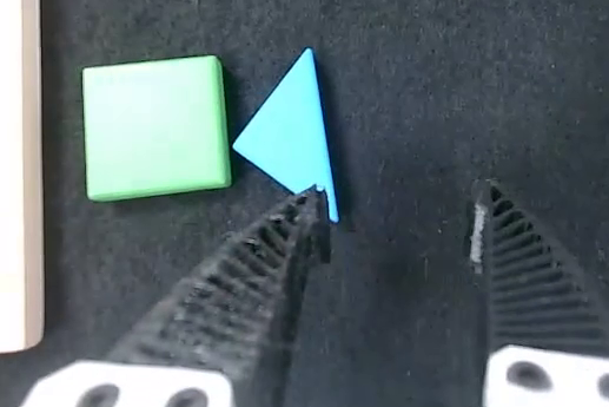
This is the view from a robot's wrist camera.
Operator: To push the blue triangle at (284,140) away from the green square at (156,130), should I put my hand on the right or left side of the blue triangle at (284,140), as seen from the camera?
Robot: left
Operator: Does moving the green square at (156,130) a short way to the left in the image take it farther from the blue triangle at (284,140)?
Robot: yes
